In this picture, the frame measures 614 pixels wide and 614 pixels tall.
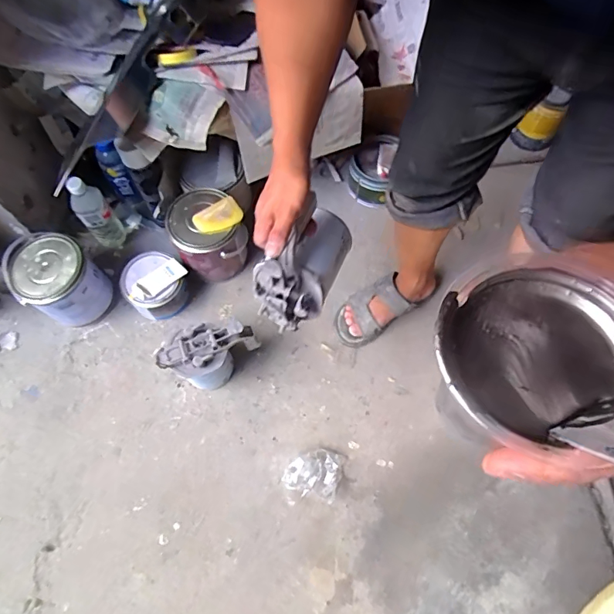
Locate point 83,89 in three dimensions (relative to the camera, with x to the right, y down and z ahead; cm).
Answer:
(-41.9, -40.6, 83.8)

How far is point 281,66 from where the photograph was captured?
456mm

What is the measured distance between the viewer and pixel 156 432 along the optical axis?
0.945 m

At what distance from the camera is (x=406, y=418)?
0.969 meters

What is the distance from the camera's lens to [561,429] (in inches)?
7.27

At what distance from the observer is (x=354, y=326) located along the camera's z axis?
3.316 feet

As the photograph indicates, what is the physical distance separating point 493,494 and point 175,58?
103.2 centimetres

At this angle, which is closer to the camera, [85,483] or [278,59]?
[278,59]

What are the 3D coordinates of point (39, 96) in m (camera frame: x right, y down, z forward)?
(-0.558, -0.438, 0.934)

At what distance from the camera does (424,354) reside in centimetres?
102.9

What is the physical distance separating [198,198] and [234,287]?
22.5 cm

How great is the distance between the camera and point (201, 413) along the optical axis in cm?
96.9

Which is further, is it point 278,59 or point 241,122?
point 241,122

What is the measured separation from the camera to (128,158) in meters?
0.921

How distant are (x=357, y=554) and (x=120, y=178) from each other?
98.8 centimetres

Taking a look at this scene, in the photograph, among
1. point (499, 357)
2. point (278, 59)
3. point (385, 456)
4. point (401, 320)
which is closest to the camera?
point (499, 357)

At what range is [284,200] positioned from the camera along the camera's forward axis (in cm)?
53.8

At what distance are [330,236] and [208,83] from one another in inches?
15.67

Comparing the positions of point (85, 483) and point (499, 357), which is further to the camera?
point (85, 483)

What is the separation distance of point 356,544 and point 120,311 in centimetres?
72.9

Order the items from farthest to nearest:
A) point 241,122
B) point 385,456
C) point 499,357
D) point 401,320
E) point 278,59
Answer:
1. point 401,320
2. point 385,456
3. point 241,122
4. point 278,59
5. point 499,357

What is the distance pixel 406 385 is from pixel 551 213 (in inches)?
18.45

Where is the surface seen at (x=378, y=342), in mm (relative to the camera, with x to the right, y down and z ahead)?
(162, 81, 1031)
